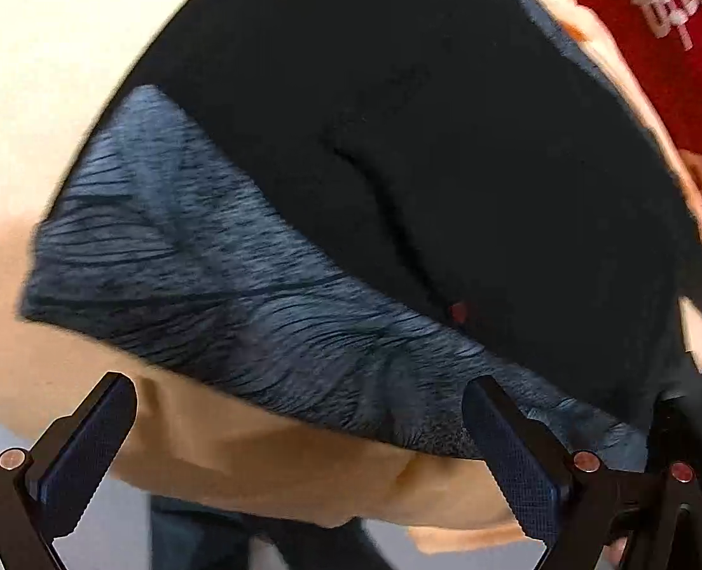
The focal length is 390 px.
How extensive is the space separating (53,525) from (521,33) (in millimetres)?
302

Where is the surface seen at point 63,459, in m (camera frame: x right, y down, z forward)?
(-0.061, 0.040, 0.063)

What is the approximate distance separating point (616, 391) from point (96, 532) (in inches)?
28.00

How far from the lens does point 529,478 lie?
7.4 cm

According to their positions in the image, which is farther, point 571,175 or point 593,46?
point 593,46

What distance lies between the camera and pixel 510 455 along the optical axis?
8.4 cm

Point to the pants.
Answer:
(421,135)

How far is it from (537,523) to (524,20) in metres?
0.273

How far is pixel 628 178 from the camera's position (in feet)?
0.776

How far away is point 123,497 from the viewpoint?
48.3 cm

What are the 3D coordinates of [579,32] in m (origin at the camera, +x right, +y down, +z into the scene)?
(0.229, -0.229, 0.268)

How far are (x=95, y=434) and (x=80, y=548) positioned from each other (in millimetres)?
657

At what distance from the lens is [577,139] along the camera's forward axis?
202 mm

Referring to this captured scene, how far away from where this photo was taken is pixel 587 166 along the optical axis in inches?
7.98

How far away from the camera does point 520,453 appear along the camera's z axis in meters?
0.079

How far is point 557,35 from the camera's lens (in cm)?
23.6
